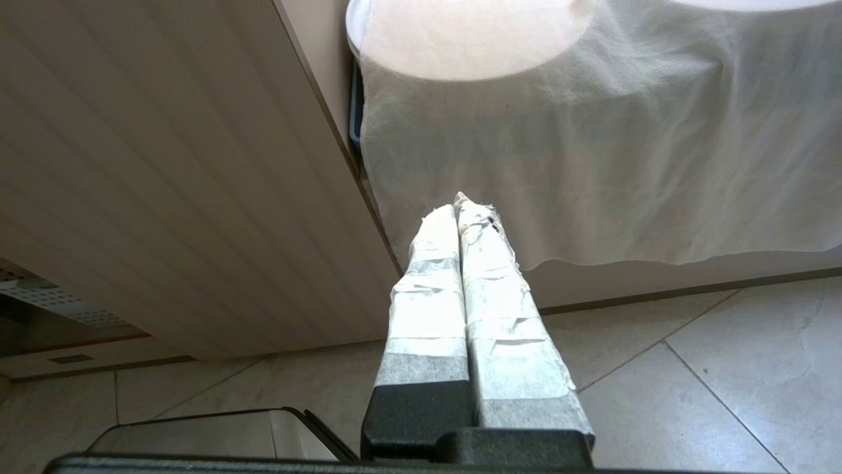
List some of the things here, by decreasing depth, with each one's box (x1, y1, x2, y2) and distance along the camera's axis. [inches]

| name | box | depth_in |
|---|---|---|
| white plastic basket | [0, 259, 126, 327] | 24.7 |
| white cloth | [359, 0, 842, 269] | 14.6 |
| beige wooden cabinet | [0, 0, 398, 359] | 14.2 |

